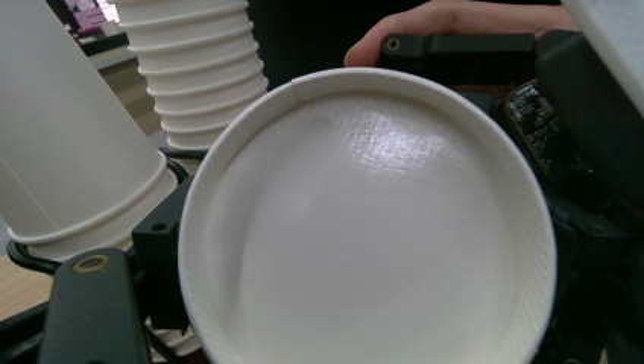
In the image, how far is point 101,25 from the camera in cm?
154.7

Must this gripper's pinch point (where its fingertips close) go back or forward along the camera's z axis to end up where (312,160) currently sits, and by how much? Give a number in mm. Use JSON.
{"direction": "back", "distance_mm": 33}

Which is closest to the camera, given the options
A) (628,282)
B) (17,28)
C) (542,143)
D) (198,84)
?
(628,282)

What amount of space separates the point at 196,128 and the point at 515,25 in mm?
194

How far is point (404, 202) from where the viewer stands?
0.075 m

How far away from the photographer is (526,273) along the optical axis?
0.222ft

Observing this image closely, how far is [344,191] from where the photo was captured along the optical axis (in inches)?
3.02

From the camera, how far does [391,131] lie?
7.7 centimetres

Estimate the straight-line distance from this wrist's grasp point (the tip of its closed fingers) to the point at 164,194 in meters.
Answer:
0.134

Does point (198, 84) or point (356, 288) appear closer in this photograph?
point (356, 288)

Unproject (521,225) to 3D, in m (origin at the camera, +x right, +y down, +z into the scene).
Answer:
(0.042, 0.009, 0.069)

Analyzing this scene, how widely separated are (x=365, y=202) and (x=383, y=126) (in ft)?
0.060

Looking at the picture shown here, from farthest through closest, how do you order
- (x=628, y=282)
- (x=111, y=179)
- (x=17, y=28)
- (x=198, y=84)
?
(x=198, y=84) > (x=111, y=179) > (x=17, y=28) > (x=628, y=282)

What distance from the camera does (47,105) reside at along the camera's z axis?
0.479ft

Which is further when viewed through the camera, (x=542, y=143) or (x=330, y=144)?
(x=542, y=143)

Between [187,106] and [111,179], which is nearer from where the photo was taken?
[111,179]

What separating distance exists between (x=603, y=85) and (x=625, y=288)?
0.141ft

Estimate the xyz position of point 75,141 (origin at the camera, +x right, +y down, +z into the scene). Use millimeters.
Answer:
(-117, -19, 155)

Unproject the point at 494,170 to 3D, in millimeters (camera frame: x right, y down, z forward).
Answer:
(37, -3, 71)

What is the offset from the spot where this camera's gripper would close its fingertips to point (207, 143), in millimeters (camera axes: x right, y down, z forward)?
(-92, -30, 124)

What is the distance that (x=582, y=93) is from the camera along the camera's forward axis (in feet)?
0.250

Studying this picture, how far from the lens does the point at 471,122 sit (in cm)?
7.0

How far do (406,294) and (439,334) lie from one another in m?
0.010

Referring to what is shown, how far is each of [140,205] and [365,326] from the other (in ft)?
0.511

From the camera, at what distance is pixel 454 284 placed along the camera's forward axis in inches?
2.77

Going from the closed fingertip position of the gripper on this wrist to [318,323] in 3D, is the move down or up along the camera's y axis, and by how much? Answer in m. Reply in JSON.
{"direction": "down", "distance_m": 0.029}

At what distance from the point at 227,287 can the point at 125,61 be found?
5.732 ft
